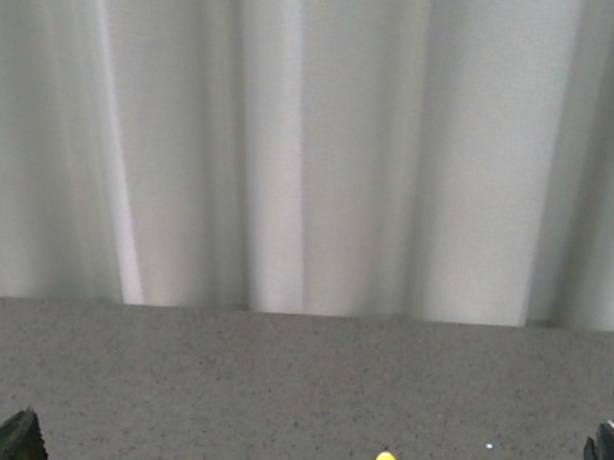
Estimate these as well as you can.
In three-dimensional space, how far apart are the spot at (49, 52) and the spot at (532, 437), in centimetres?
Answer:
54 cm
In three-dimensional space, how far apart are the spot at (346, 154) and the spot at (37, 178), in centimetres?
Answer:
31 cm
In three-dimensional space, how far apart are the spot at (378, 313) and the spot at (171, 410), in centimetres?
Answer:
27 cm
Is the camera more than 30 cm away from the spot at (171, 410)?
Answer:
Yes.
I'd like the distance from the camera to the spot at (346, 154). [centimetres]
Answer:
The spot at (346, 154) sits about 63 cm away.
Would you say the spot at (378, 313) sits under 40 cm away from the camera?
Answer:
No.
